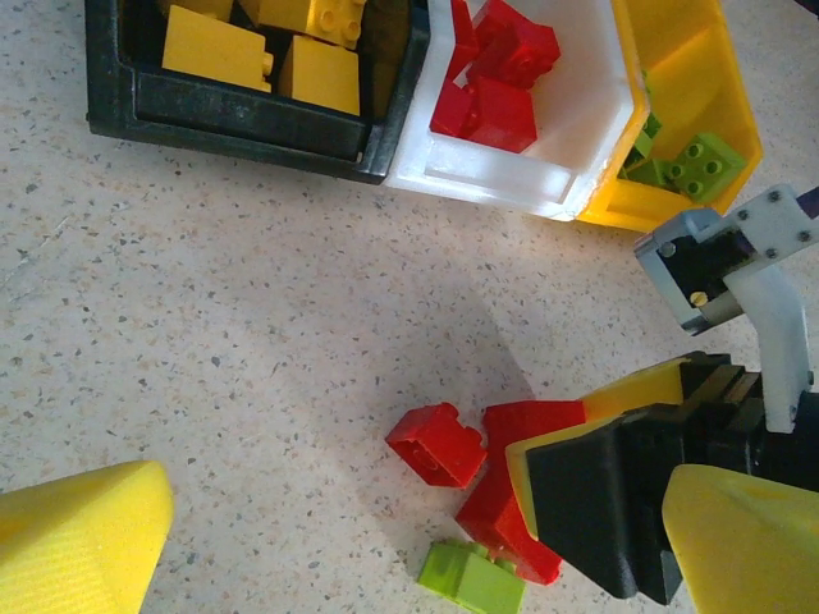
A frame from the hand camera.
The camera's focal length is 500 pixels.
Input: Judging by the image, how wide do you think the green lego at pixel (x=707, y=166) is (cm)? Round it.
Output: 3 centimeters wide.
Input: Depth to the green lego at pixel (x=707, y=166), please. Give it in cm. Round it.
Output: Looks like 31 centimeters.
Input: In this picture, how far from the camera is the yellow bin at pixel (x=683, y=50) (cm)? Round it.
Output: That's 35 centimeters.
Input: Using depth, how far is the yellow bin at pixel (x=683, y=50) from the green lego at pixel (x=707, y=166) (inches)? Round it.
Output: Estimated: 4 inches.
